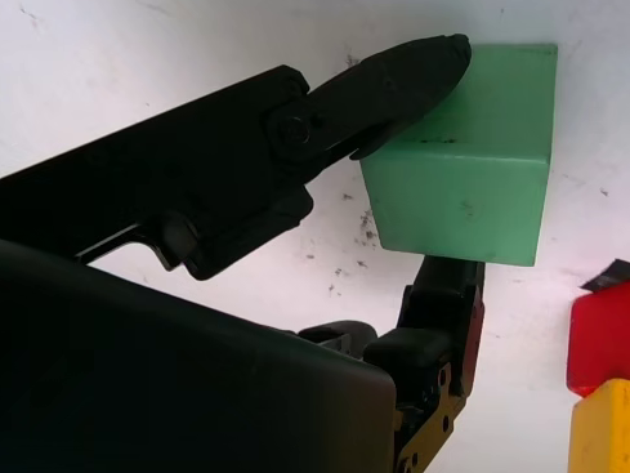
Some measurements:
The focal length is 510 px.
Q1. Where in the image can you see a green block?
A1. [470, 169]

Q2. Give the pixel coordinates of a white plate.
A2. can't see any white plate

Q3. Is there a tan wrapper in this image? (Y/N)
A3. N

